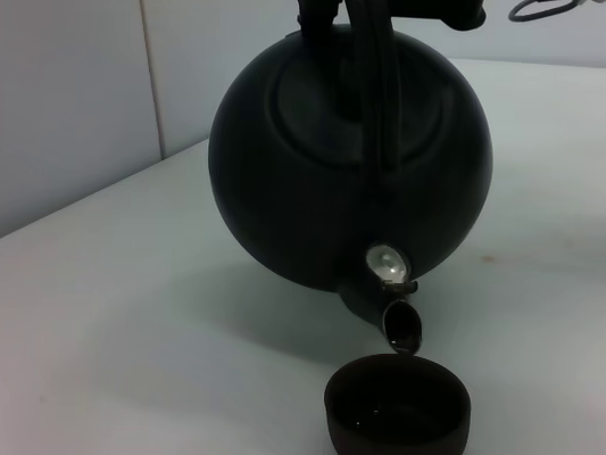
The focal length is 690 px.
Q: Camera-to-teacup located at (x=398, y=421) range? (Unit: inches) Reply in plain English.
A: The camera sees the teacup located at (x=398, y=421) at a depth of 10 inches.
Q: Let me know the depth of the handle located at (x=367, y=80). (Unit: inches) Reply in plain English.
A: The camera sees the handle located at (x=367, y=80) at a depth of 9 inches.
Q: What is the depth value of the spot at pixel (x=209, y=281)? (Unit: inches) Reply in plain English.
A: The camera is separated from the spot at pixel (x=209, y=281) by 15 inches.
